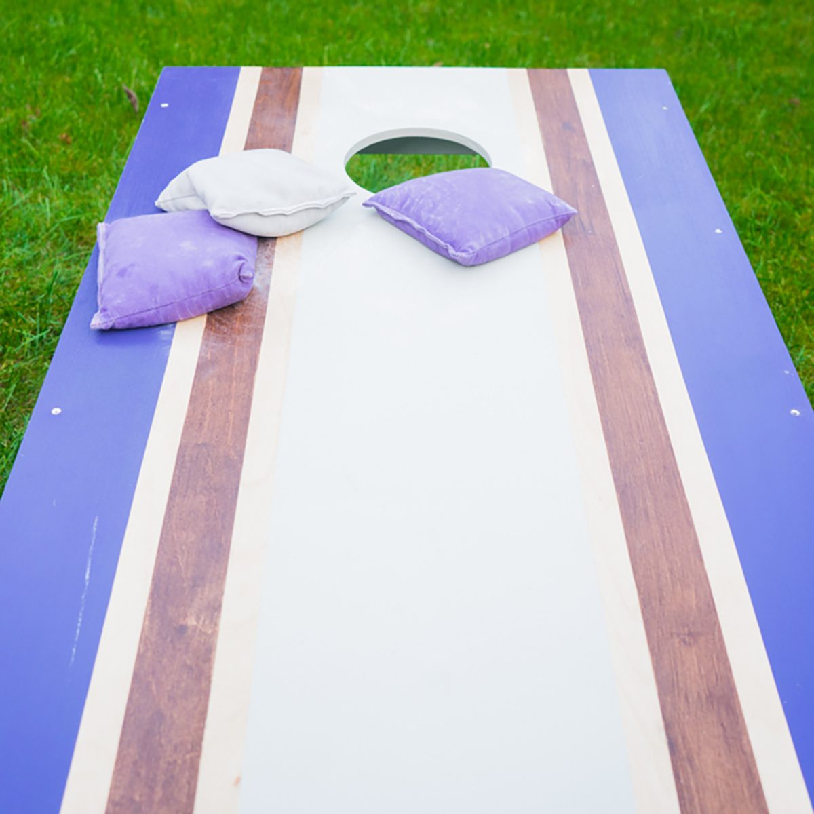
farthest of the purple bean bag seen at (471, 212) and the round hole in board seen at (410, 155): round hole in board
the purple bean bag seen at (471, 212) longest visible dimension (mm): 181
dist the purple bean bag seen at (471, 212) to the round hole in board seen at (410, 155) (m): 0.553
